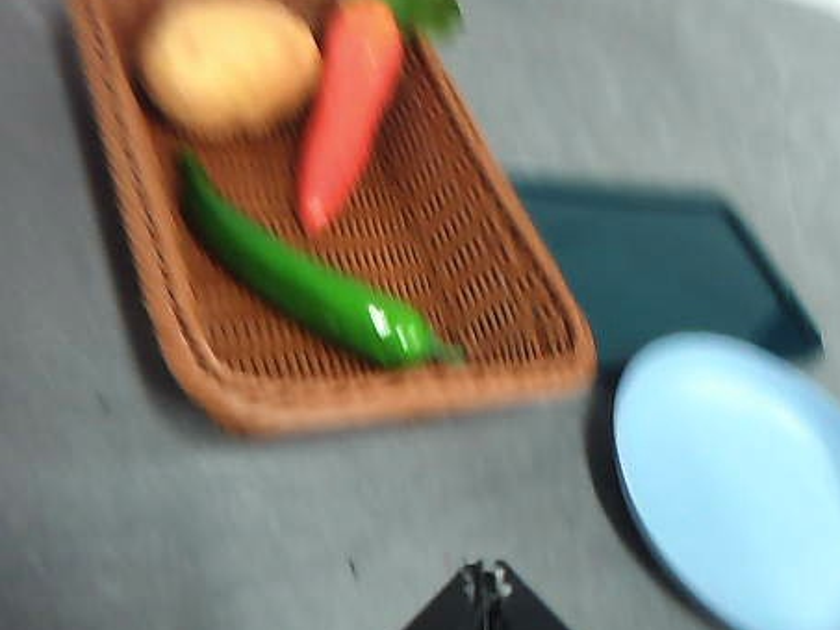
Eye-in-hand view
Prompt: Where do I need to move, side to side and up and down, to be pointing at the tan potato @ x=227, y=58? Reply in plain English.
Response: Pointing the fingers straight at the tan potato @ x=227, y=58 calls for a shift of 12.2 centimeters to the left and 9.2 centimeters up.

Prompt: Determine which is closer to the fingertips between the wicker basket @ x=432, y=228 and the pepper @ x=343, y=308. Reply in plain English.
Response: Between the wicker basket @ x=432, y=228 and the pepper @ x=343, y=308, the end effector is closest to the pepper.

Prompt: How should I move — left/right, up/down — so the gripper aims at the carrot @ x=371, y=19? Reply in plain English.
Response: In the wrist camera view, aligning the jaws with the carrot @ x=371, y=19 takes a move of 6.1 centimeters to the left and 11.4 centimeters up.

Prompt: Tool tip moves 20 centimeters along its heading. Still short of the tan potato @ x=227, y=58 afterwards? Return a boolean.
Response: true

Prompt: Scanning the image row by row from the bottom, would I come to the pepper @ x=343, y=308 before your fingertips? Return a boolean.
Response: False.

